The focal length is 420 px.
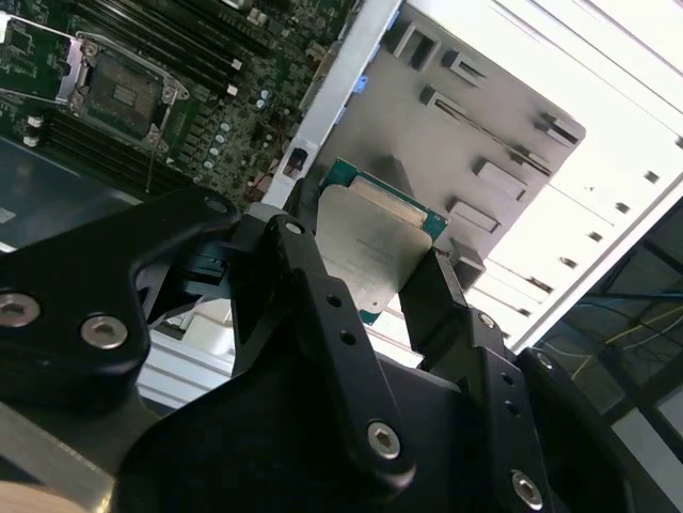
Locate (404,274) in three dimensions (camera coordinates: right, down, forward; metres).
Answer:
(0.023, 0.007, 0.149)

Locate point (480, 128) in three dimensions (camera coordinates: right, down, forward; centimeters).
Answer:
(13.5, -12.1, 40.4)

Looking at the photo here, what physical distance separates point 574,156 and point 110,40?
1.473 feet

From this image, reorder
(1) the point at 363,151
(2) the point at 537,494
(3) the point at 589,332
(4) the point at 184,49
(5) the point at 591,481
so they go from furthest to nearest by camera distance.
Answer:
(3) the point at 589,332 > (1) the point at 363,151 > (4) the point at 184,49 > (5) the point at 591,481 > (2) the point at 537,494

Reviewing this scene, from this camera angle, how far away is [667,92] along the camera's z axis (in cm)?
39.8

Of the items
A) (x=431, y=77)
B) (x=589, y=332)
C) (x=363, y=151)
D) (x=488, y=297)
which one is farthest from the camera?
(x=589, y=332)

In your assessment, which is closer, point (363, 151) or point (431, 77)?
point (431, 77)

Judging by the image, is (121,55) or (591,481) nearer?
(591,481)

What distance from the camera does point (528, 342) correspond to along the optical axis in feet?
1.760

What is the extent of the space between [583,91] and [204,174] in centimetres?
37.3

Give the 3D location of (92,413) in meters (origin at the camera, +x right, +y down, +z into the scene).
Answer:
(-0.035, 0.022, 0.059)

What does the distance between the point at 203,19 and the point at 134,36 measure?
0.061 meters

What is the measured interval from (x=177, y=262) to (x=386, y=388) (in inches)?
2.23

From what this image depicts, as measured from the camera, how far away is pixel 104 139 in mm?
397

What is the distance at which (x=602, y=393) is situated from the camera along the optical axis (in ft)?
5.424

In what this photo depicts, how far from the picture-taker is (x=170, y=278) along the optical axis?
0.324 feet

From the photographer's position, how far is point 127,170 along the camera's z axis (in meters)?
0.411

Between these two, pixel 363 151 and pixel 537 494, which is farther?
pixel 363 151

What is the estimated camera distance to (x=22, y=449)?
5.4 cm

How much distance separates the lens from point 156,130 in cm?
39.3

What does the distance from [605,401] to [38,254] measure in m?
2.042

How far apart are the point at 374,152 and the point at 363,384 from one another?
1.212 feet

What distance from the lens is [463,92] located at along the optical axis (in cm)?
39.0
